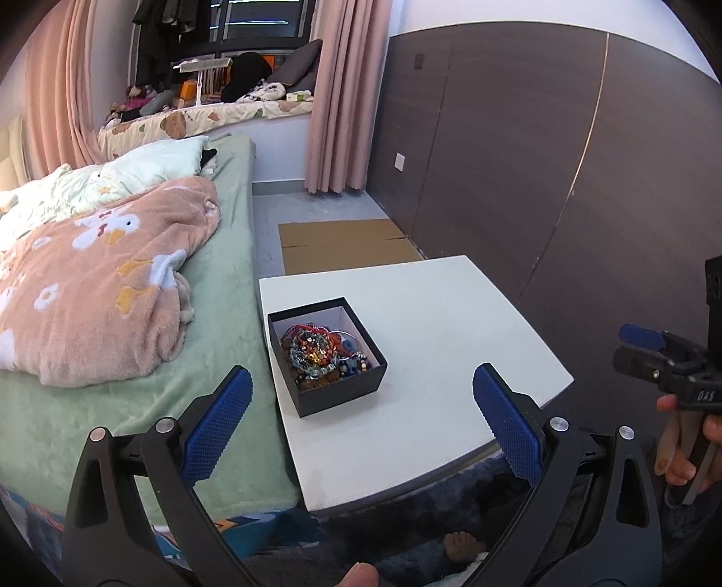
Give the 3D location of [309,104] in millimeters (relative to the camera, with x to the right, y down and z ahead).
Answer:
(-324, -1166, 1448)

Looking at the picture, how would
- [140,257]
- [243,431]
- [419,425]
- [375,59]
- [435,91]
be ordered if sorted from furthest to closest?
[375,59]
[435,91]
[140,257]
[419,425]
[243,431]

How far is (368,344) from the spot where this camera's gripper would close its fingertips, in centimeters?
19.5

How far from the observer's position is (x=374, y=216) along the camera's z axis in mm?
1689

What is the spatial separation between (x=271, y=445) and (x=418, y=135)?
1.440 m

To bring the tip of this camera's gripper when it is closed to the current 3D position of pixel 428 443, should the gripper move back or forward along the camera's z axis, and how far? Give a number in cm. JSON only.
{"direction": "forward", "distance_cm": 14.8}

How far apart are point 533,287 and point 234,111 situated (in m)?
1.803

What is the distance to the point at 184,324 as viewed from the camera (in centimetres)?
34.8

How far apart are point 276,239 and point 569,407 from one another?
1.459m

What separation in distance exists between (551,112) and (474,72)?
0.424 metres

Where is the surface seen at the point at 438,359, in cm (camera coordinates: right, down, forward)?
(11.1, 10.0, 38.0)

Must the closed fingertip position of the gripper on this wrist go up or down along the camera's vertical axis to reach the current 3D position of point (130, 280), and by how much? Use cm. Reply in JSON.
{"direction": "up", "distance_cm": 4.9}

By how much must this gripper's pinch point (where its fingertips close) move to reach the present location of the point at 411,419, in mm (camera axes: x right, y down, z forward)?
(60, 120, 172)

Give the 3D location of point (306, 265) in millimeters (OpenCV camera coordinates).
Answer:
(-248, -111, 1235)

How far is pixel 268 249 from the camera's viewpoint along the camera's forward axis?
128.8 cm

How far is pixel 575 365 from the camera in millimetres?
632

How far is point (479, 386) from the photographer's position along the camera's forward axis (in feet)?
0.336

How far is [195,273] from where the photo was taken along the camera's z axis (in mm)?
445

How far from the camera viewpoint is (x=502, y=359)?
0.387 meters

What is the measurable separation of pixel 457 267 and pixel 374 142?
1519 mm

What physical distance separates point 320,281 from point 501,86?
953 millimetres

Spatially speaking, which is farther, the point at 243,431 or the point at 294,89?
the point at 294,89

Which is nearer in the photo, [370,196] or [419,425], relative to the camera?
[419,425]

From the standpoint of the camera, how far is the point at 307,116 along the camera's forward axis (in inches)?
59.49

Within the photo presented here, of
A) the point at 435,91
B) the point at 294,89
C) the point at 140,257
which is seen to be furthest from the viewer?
the point at 294,89

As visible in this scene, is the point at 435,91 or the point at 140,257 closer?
the point at 140,257

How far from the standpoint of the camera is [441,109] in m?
1.048
